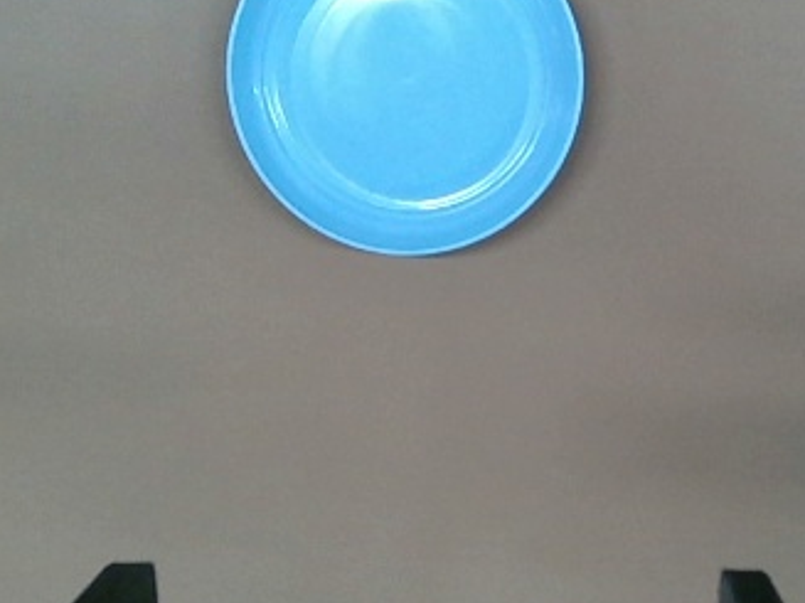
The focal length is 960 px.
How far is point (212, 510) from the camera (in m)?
0.61
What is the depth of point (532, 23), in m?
0.54
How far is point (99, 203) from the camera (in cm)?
57.4
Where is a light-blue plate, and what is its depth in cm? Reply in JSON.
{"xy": [402, 60], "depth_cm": 54.4}
